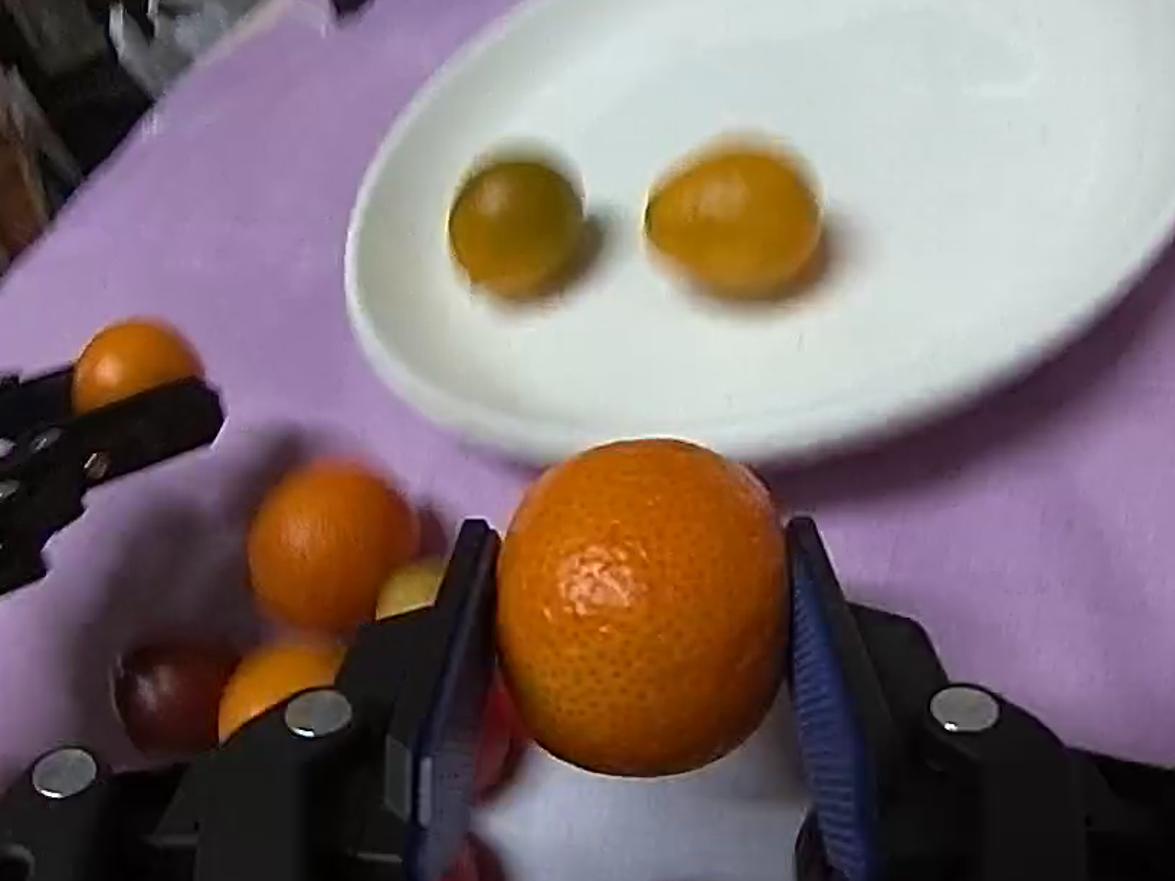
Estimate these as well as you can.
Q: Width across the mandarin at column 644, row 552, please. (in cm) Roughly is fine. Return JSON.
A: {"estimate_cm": 4}
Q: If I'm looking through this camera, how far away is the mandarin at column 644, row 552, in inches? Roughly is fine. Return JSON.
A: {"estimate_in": 4}
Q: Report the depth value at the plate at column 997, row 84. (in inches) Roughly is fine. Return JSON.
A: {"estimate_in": 10}
